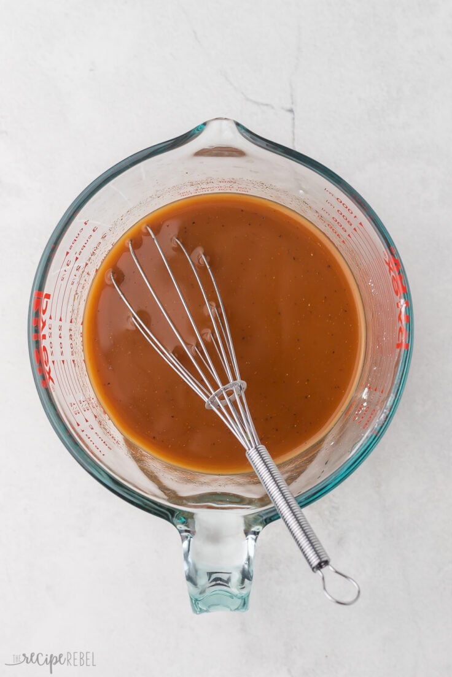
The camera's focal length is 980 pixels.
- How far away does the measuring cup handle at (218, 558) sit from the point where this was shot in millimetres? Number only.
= 409
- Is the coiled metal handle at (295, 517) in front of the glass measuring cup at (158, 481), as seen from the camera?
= Yes
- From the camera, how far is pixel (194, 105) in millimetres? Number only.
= 500
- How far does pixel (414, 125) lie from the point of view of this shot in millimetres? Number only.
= 502
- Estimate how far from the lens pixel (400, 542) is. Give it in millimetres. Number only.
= 497
